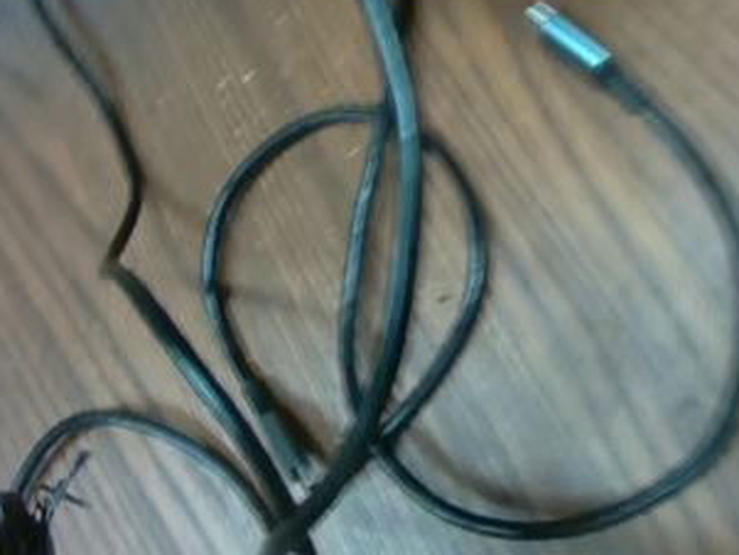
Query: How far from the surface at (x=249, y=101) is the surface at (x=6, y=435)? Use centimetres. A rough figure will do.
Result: It's about 16 centimetres.
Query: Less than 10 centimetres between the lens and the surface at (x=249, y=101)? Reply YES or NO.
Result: NO.
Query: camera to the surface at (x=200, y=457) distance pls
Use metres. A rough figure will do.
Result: Depth: 0.27 metres.
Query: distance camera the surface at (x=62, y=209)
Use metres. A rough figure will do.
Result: Approximately 0.32 metres.
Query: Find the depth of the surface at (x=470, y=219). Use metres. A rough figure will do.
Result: 0.24 metres from the camera.
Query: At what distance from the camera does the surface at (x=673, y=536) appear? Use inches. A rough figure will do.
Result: Looks like 8 inches.
